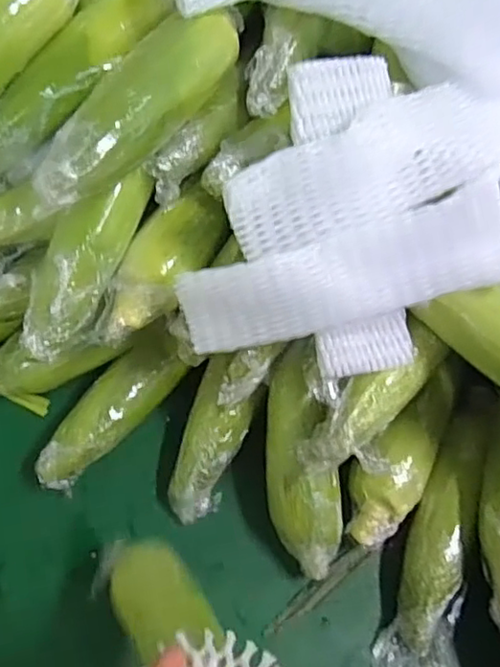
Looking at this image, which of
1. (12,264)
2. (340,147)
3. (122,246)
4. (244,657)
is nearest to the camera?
(244,657)

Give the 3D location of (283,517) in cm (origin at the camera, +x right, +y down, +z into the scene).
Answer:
(2.5, 14.6, 50.3)

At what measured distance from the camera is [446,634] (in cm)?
50.8

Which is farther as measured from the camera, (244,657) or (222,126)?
(222,126)

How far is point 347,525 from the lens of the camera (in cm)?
52.3

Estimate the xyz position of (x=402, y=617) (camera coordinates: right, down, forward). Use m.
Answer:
(0.118, 0.222, 0.505)

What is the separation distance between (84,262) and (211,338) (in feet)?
0.344

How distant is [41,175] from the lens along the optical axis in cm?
35.8

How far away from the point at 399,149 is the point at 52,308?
0.256 meters

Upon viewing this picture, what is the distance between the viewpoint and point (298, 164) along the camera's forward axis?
401 mm

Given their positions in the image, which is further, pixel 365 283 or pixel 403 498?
pixel 403 498

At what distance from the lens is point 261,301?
41.6 cm

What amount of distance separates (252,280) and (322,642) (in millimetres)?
300

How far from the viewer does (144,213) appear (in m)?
0.459

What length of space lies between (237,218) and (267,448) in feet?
0.673

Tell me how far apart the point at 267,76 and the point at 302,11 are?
5.2 centimetres

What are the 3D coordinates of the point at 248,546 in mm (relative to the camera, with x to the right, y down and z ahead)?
(-2, 179, 530)

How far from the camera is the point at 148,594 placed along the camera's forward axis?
1.300 feet

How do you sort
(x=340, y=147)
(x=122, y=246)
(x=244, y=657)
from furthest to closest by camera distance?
(x=122, y=246) → (x=340, y=147) → (x=244, y=657)

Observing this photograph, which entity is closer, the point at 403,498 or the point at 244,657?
the point at 244,657

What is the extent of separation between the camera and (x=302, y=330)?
42.8 centimetres

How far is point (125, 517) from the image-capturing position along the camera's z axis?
0.518m

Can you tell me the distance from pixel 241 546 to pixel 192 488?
0.070m
